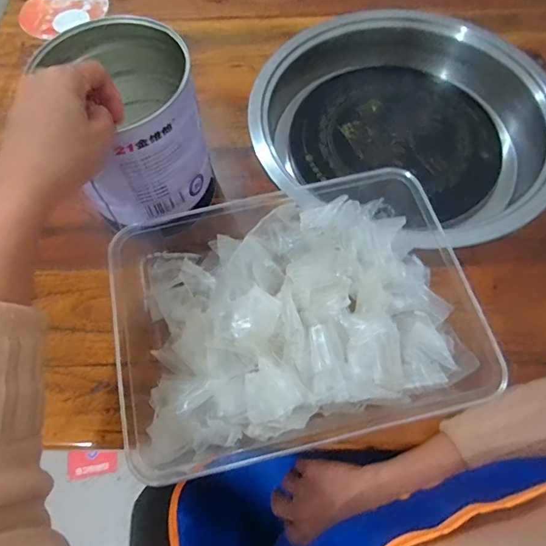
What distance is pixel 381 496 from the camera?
345 millimetres

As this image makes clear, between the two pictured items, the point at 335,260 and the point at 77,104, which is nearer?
the point at 77,104

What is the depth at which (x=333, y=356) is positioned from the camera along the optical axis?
0.38 metres

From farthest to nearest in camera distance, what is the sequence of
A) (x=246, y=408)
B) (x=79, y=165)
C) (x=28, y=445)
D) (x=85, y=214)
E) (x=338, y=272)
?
(x=85, y=214) → (x=338, y=272) → (x=246, y=408) → (x=79, y=165) → (x=28, y=445)

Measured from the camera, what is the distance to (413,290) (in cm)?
41.0

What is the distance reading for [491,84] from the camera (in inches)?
24.35

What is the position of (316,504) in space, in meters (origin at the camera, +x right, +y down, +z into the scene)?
(0.037, 0.200, 0.388)

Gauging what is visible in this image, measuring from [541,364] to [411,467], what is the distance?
17.5 centimetres

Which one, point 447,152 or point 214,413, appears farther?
point 447,152

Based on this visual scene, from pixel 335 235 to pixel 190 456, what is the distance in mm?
234

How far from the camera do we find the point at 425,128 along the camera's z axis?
0.60m

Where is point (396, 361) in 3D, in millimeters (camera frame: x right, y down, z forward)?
(107, 76, 383)

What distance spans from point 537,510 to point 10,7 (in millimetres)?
905

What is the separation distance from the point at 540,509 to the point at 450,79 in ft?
1.96

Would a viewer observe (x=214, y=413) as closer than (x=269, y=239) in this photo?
Yes

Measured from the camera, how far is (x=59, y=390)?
0.41 metres

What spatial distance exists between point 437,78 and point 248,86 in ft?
0.98

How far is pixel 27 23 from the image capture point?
63.9cm

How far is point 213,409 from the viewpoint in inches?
14.82

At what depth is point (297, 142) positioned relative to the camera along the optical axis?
58.6 centimetres

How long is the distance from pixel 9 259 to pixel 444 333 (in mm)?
349

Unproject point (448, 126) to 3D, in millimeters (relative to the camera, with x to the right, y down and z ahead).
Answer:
(242, -202, 592)

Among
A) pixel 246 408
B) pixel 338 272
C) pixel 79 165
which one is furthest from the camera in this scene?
pixel 338 272
